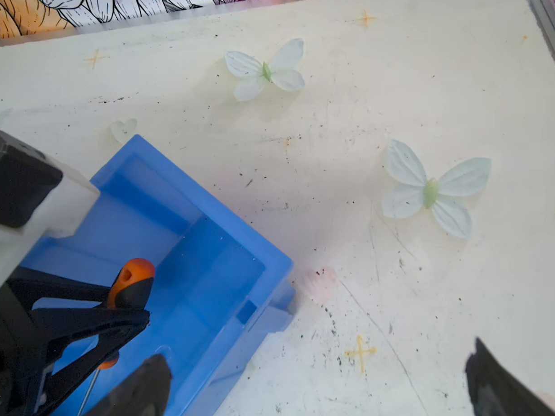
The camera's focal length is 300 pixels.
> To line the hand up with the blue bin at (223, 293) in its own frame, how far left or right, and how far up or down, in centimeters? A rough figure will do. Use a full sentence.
The alignment correction needed for the blue bin at (223, 293) in the end effector's frame is 9 centimeters to the left and 12 centimeters down.
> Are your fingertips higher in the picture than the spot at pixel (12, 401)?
Yes.
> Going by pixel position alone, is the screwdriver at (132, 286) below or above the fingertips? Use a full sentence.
In the camera image, the screwdriver at (132, 286) is above the fingertips.
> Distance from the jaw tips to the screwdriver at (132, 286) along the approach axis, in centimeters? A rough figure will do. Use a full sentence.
Only counting the approach direction, the screwdriver at (132, 286) is forward of the fingertip plane by 10 centimeters.
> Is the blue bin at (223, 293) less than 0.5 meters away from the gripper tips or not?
Yes.
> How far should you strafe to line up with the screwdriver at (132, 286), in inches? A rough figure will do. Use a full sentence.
To line the gripper up with the screwdriver at (132, 286), it needs to move 5 inches to the left.
